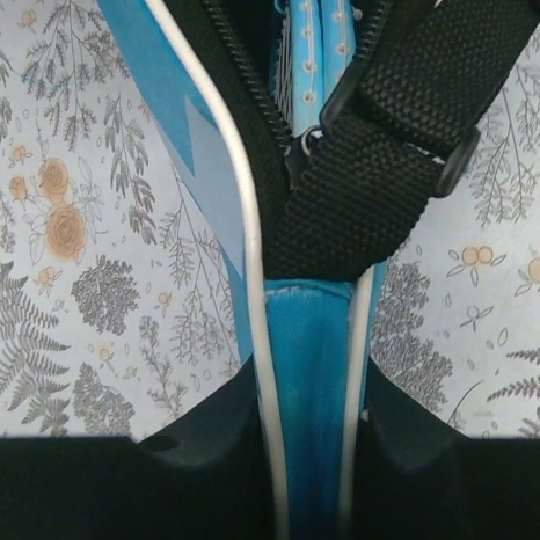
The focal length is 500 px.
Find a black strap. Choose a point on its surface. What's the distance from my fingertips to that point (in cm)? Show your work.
Where the fingertips would meet: at (315, 346), depth ≈ 14.9 cm
Black strap: at (413, 95), depth ≈ 8.1 cm
Ahead = object depth - fingertip depth = 8.1 - 14.9 = -6.8 cm
Right of the fingertips ≈ 1.7 cm
Down from the fingertips ≈ -4.9 cm
Distance = sqrt(ahead^2 + right^2 + down^2) = sqrt((-6.8)^2 + 1.7^2 + (-4.9)^2) = 8.6 cm
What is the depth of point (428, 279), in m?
0.287
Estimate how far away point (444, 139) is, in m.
0.081
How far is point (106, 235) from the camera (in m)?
0.364
